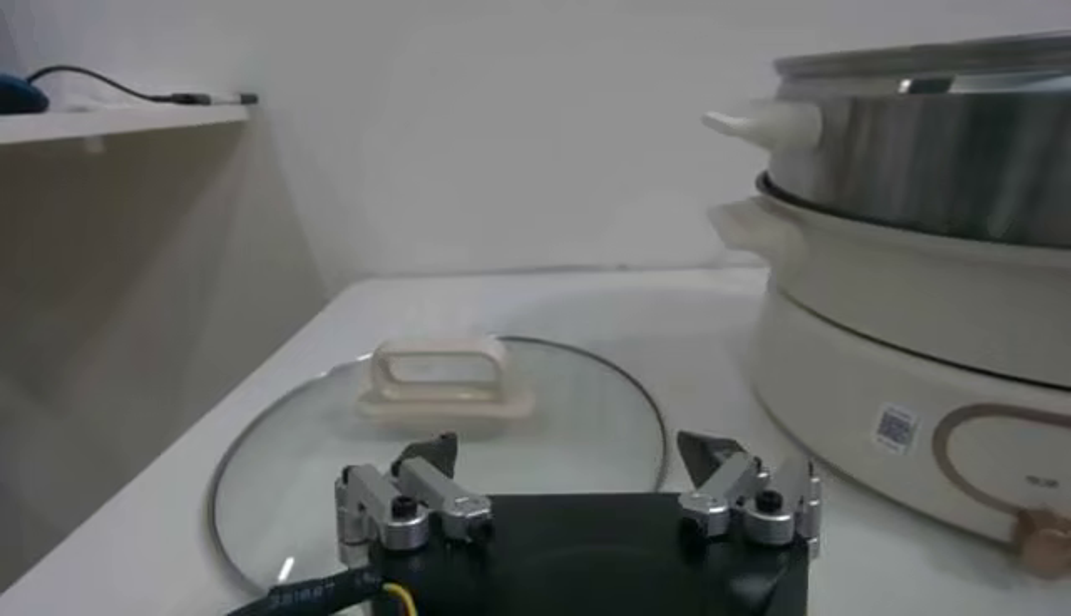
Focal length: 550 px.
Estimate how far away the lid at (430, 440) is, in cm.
35.4
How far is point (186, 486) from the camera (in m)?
0.335
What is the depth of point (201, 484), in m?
0.336
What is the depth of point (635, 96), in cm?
58.5
